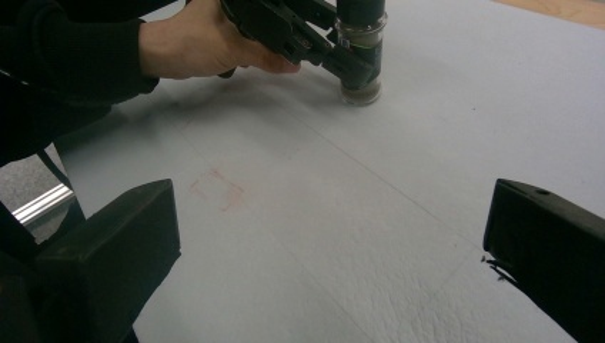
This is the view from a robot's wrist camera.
**Question:** Find the depth of the surface at 344,302. Measure in cm.
**Answer:** 19.5 centimetres

**Question:** Give me the depth of the surface at 86,312. Measure in cm.
**Answer:** 5.6 centimetres

**Question:** For the surface at 473,220 and the surface at 494,39, whose distance to the camera is larger?
**Answer:** the surface at 494,39

**Question:** how much further back is the surface at 485,69 compared to the surface at 29,32
Measure in cm.
**Answer:** 5.5 centimetres

**Question:** Tell me how far into the scene the surface at 387,92 sits, measured from the camera. Measure in cm.
**Answer:** 30.6 centimetres

**Question:** Based on this photo, what's the distance between the surface at 86,312 and the surface at 344,302, in cm?
**Answer:** 16.4 centimetres

